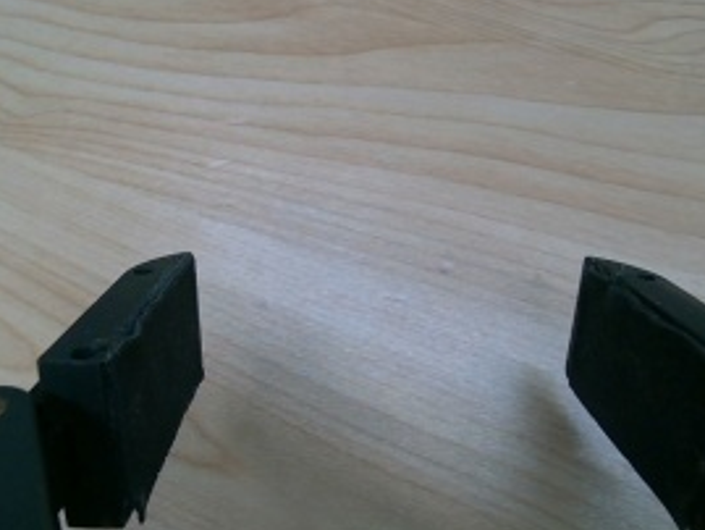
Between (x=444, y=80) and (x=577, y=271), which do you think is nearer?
(x=577, y=271)

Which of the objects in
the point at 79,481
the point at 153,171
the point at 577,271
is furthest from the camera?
the point at 153,171

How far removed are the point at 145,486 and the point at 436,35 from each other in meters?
0.146

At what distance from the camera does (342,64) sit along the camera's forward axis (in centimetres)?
16.4

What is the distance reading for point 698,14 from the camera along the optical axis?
0.549 ft

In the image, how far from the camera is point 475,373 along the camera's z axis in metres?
0.115

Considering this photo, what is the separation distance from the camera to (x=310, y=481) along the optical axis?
105mm

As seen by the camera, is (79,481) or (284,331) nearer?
(79,481)

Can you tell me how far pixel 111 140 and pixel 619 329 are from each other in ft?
0.439

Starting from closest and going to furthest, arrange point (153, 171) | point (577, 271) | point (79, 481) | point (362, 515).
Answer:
point (79, 481) → point (362, 515) → point (577, 271) → point (153, 171)

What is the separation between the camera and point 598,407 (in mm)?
95

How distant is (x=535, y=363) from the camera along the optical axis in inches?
4.53

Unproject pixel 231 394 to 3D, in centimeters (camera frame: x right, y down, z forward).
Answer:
(-2.5, 2.6, 11.5)

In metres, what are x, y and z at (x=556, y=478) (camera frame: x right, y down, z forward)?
(0.037, 0.039, 0.104)

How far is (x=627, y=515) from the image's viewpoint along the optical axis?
10.0cm

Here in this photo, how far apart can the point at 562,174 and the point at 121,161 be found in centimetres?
11.3

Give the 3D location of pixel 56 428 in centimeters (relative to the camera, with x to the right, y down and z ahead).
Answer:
(-3.4, 1.9, 6.4)

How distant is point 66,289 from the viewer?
13.0 centimetres

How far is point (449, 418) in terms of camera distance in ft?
0.361

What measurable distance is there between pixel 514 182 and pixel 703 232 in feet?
0.140

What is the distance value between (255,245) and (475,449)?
0.066 m

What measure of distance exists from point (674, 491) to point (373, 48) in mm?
137

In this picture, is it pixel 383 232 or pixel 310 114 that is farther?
pixel 310 114
